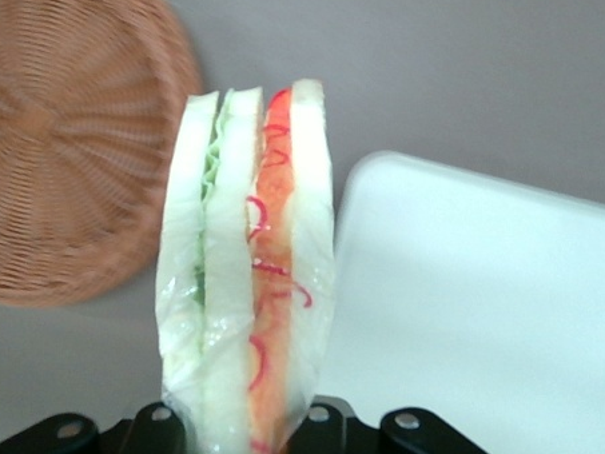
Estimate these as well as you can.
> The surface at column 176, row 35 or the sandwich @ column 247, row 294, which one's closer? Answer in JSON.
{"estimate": "sandwich @ column 247, row 294"}
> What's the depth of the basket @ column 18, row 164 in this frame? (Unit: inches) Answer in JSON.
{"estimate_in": 17.0}
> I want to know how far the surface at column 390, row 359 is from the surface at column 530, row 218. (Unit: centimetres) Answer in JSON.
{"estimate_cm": 17.2}
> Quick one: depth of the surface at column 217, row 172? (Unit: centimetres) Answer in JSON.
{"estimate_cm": 14.1}
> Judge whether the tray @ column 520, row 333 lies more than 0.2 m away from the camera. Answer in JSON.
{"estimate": true}
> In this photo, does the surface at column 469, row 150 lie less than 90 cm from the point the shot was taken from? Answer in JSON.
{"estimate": true}
